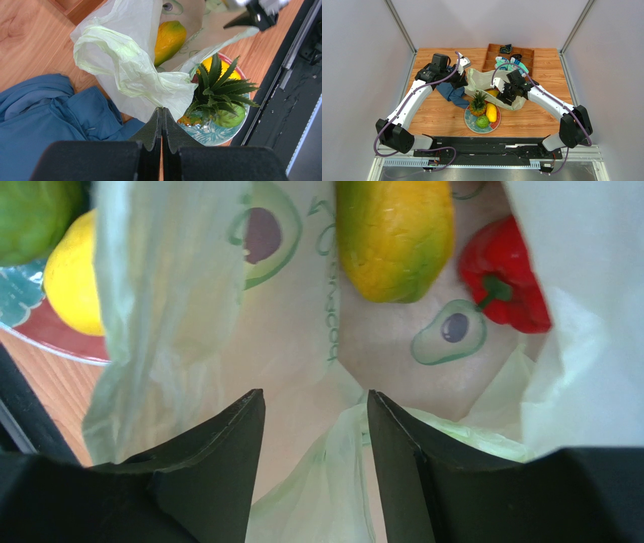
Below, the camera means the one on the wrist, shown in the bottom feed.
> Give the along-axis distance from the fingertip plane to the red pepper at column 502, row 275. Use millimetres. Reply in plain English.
About 81 millimeters.
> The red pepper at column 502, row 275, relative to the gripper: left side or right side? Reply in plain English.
Confirmed: right.
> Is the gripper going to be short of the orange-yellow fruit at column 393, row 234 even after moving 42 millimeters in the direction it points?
yes
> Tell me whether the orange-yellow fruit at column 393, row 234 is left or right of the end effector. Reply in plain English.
I'd say right.
